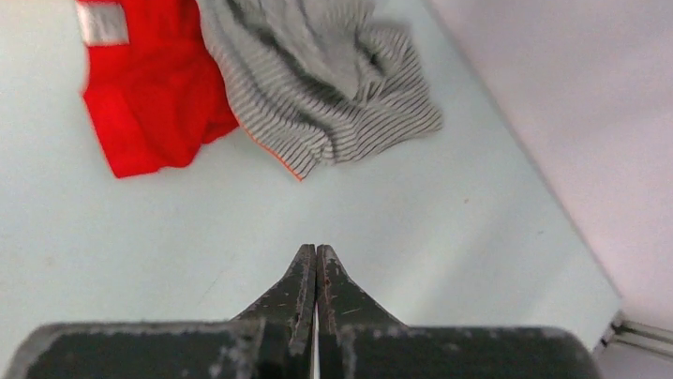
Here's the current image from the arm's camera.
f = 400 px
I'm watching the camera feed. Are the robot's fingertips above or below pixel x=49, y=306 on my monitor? Above
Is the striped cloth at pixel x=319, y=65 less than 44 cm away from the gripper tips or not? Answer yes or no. Yes
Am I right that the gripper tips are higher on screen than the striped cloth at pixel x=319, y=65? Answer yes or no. No
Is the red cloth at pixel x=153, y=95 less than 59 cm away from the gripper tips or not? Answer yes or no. Yes
